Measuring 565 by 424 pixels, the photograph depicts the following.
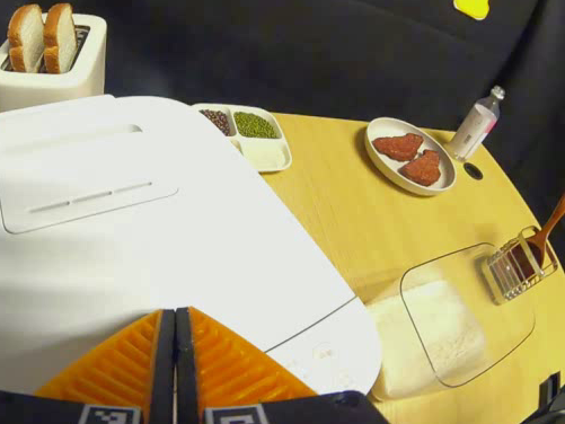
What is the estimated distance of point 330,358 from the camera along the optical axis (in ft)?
0.54

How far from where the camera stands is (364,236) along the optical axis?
1.658ft

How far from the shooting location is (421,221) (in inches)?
22.03

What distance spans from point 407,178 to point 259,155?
0.906ft

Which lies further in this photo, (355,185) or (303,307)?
(355,185)

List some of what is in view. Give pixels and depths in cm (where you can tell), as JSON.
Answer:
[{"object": "wooden table", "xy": [349, 210], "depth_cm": 53.1}, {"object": "toaster", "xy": [46, 91], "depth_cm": 26.8}, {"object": "white rice cooker", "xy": [112, 232], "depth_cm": 16.8}, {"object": "small bottle", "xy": [478, 123], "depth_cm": 67.9}, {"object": "wire chopstick holder", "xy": [520, 266]}, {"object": "wooden spoon", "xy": [554, 219]}]

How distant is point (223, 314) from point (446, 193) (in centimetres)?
59.6

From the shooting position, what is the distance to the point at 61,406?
6.7 centimetres

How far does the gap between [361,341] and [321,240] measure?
0.996ft

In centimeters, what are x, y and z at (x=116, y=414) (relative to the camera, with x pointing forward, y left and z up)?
(7.1, 3.4, -6.0)

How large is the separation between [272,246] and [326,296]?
43 mm

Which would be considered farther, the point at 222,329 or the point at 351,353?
the point at 351,353

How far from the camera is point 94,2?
40.9 centimetres

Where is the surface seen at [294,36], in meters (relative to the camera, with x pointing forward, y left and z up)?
(0.588, -0.041, 0.353)

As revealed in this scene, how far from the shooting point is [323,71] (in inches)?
26.38

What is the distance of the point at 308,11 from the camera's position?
550 millimetres

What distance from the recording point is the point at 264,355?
0.12 meters

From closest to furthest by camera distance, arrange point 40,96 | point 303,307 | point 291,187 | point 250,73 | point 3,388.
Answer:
1. point 3,388
2. point 303,307
3. point 40,96
4. point 291,187
5. point 250,73
